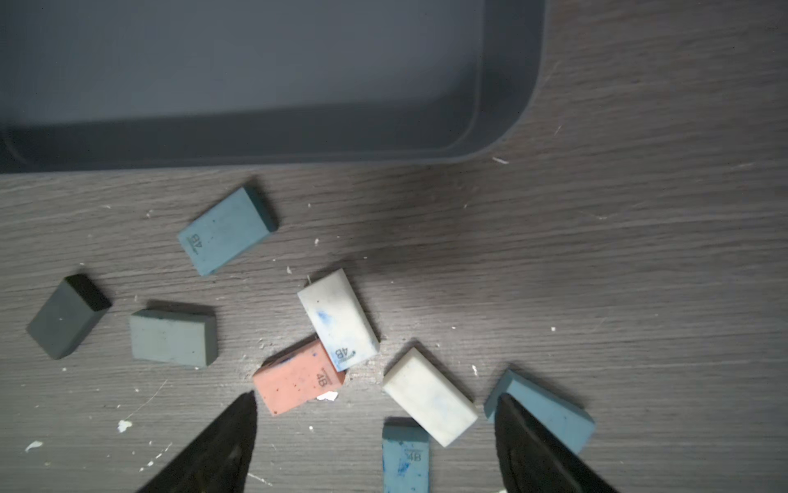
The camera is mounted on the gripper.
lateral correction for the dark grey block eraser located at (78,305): left
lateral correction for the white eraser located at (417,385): right
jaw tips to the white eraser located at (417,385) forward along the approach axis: 0.033m
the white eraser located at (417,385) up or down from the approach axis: down
